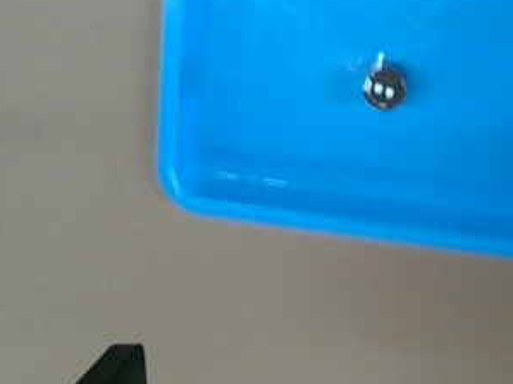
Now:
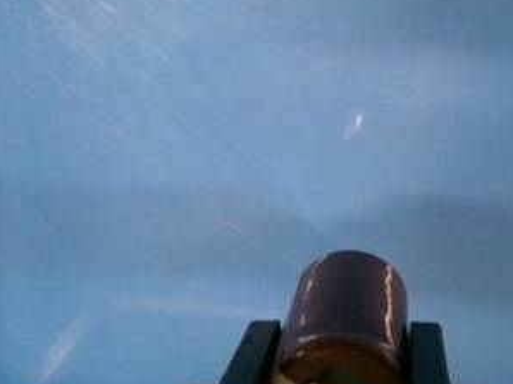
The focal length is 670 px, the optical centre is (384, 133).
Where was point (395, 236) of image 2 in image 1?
[421, 72]
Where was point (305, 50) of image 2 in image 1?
out of view
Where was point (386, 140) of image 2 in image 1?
[418, 26]
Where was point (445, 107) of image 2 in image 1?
[443, 11]
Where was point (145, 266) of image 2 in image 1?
[307, 88]
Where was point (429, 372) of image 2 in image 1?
on the gripper
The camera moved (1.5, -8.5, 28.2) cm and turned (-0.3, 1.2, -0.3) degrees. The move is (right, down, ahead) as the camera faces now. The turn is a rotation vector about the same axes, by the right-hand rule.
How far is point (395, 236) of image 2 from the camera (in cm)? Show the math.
Match in image 1: (421, 72)
Lens distortion: small
Corrected for the turn = (421, 72) rotated by (0.3, -1.2, 0.3) degrees = (407, 69)
Shift in y = 69 - 236 = -167 px
Pixels from centre = 69 - 133 = -64 px
Depth = (focal length * move down - pixels from centre * move ahead) / shift = (670 * (-8.5) - (-64) * 28.2) / (-167) = (-5695 - (-1804.8)) / (-167) = -3890.2 / (-167) = 23.3 cm
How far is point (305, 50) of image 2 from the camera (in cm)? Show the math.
Match in image 1: out of view, so can't triangulate
Estimated depth: about 21.5 cm
